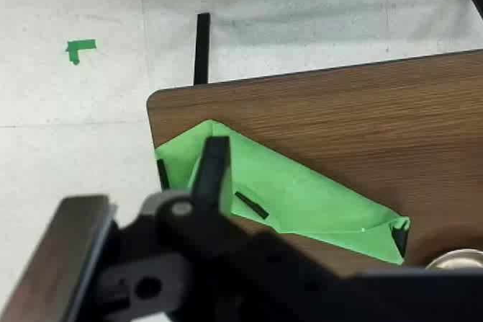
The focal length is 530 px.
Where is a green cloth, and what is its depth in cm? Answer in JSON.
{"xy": [314, 209], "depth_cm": 67.6}
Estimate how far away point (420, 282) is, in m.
0.091
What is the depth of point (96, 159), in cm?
152.0
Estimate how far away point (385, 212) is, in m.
0.678
